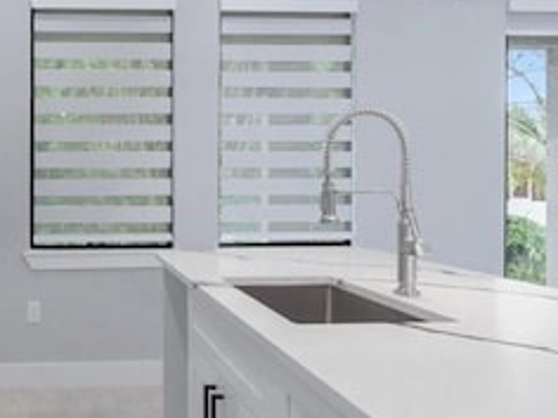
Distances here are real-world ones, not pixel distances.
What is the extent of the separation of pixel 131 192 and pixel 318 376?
11.4 ft

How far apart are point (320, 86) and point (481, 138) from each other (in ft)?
3.40

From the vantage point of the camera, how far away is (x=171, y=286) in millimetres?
3187

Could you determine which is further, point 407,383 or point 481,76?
point 481,76

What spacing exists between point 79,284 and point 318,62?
1.94 m

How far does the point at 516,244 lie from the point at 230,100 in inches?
82.5

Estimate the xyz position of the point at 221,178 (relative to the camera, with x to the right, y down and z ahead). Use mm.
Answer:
(-356, -182, 4695)

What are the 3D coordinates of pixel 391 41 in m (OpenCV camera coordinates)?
(0.64, -1.01, 4.93)

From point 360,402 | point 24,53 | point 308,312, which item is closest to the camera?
point 360,402

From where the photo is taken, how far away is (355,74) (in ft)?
16.0

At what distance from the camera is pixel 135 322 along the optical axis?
455 cm

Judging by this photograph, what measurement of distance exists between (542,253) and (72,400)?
3164 mm

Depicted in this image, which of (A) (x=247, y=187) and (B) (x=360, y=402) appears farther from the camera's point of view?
(A) (x=247, y=187)

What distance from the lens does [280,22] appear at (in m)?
4.77

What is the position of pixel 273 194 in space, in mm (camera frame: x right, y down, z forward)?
(-54, -85, 4785)

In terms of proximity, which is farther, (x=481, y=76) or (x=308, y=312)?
(x=481, y=76)

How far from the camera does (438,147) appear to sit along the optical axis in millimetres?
5010

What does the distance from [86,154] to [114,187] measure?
0.83ft

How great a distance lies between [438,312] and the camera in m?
1.86

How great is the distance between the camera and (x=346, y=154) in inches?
192

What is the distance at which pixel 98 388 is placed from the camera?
440cm

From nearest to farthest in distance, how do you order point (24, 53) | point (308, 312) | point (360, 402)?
point (360, 402) → point (308, 312) → point (24, 53)

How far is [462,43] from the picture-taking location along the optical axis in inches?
198
